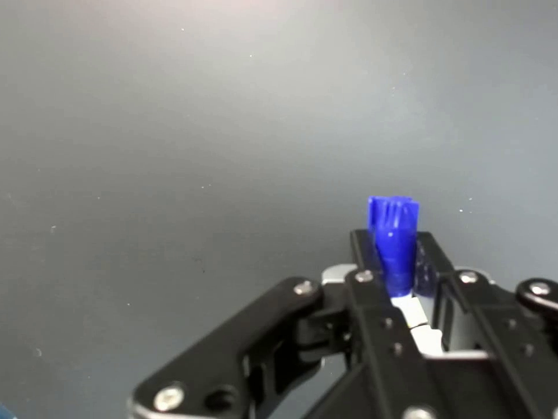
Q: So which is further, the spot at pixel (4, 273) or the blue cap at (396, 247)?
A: The spot at pixel (4, 273) sits farther back.
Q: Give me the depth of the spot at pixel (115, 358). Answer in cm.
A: That's 46.0 cm.
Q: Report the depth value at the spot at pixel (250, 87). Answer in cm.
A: I'd say 40.2 cm.
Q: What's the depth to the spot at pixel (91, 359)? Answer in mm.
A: It's about 467 mm away.
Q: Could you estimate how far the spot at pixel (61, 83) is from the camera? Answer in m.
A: It's roughly 0.445 m from the lens.
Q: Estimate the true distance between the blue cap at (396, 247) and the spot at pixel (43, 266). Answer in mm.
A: Just about 426 mm.
